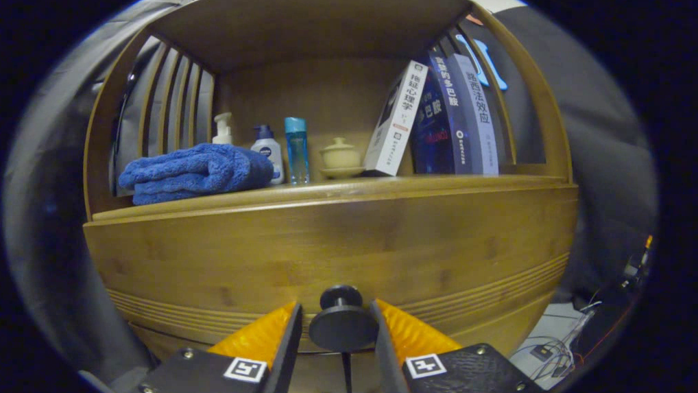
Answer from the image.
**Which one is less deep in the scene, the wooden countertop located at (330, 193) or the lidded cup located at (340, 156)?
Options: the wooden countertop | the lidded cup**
the wooden countertop

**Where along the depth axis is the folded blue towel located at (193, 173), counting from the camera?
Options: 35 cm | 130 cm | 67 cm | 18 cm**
18 cm

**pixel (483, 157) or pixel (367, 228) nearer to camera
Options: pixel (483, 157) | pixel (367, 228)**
pixel (367, 228)

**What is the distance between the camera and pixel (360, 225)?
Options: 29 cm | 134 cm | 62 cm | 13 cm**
13 cm

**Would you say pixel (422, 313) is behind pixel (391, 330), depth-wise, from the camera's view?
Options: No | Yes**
Yes

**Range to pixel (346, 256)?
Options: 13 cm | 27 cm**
13 cm

